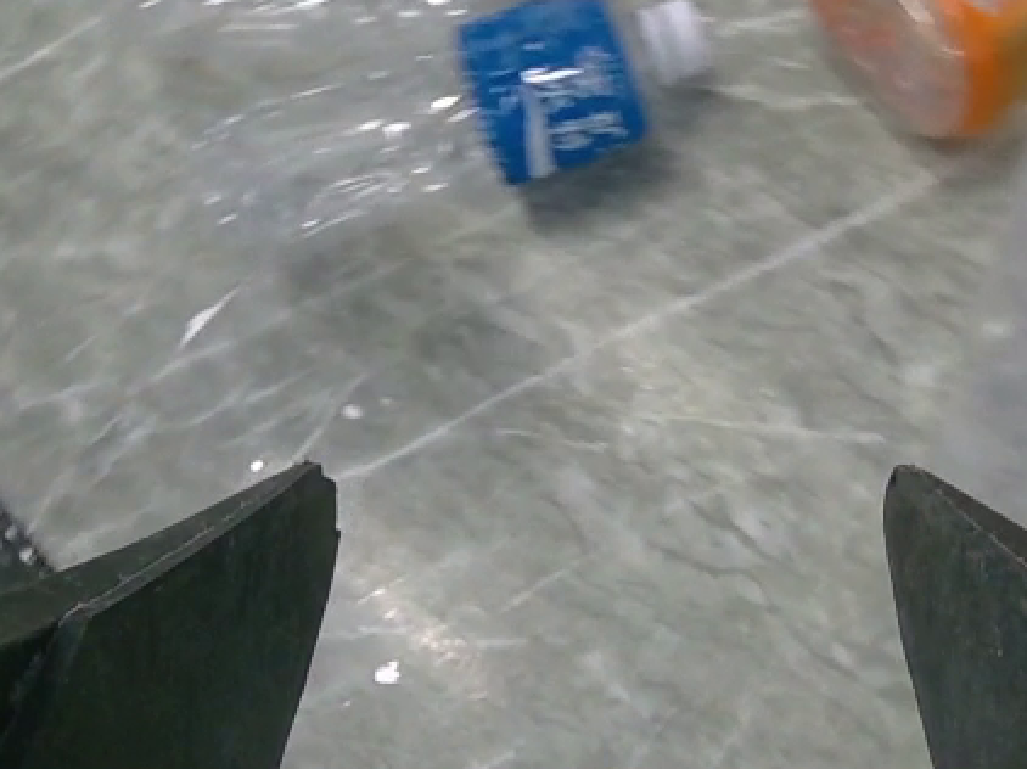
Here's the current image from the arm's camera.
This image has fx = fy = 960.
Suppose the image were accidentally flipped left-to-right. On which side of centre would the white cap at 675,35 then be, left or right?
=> left
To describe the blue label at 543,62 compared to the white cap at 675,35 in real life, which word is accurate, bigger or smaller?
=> bigger
